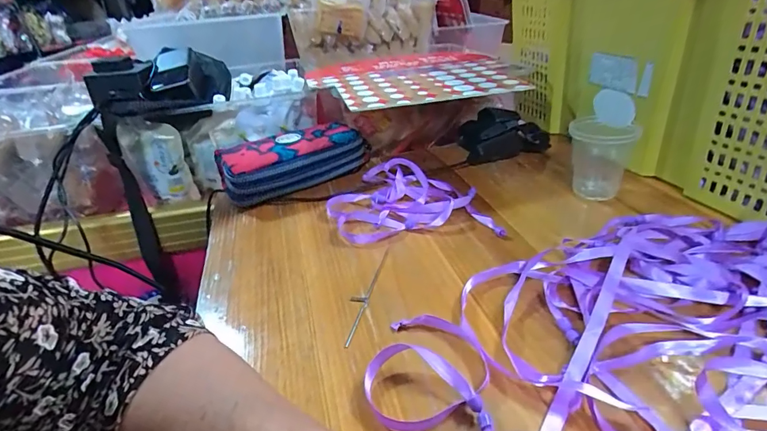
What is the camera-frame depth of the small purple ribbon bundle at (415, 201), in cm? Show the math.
Edges: (326, 205), (505, 234)
True size parallel to the image plane ≈ 20.0 cm
Size in pixels = √((505 − 326)² + (234 − 205)²) = 181 px
Focal length ≈ 420 px
Depth = focal length × true size ÷ size in pixels = 420 × 20.0 ÷ 181 = 46.4 cm
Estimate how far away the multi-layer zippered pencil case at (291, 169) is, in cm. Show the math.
Edges: (222, 182), (366, 141)
True size parallel to the image plane ≈ 19.1 cm
Size in pixels = √((366 − 222)² + (182 − 141)²) = 150 px
Depth = focal length × true size ÷ size in pixels = 420 × 19.1 ÷ 150 = 53.5 cm
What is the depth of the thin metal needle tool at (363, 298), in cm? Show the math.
Edges: (389, 248), (344, 347)
True size parallel to the image plane ≈ 9.1 cm
Size in pixels = √((389 − 344)² + (347 − 248)²) = 109 px
Depth = focal length × true size ÷ size in pixels = 420 × 9.1 ÷ 109 = 35.1 cm
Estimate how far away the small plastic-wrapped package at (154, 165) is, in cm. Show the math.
Edges: (142, 119), (170, 203)
True size parallel to the image plane ≈ 12.3 cm
Size in pixels = √((170 − 142)² + (203 − 119)²) = 89 px
Depth = focal length × true size ÷ size in pixels = 420 × 12.3 ÷ 89 = 58.0 cm
